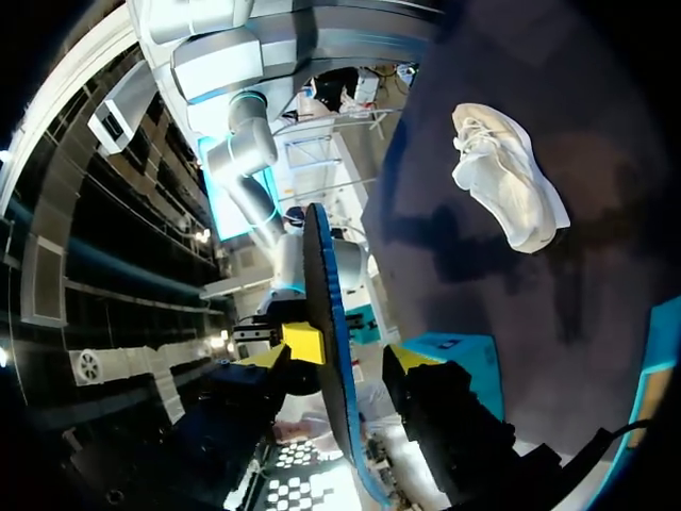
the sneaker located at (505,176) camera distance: 28.1 centimeters
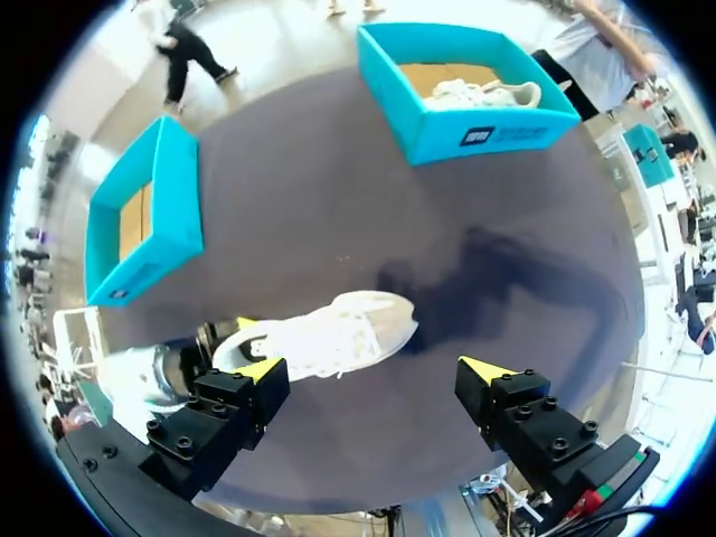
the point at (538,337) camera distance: 35.4 centimeters
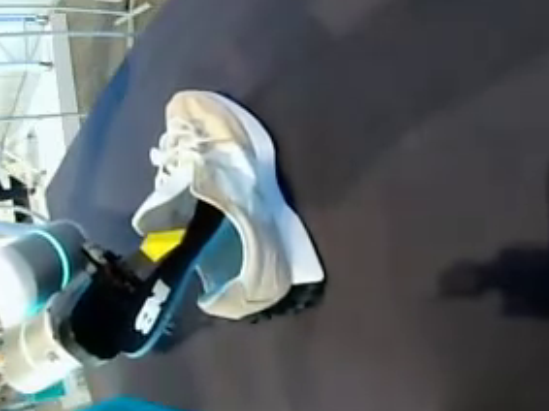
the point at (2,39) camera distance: 281.7 centimeters
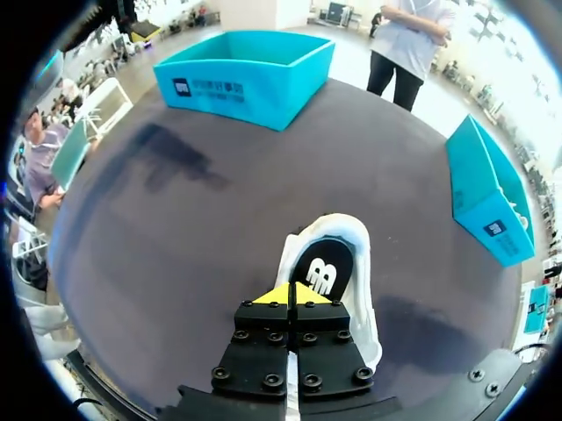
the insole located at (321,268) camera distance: 15.5 centimeters
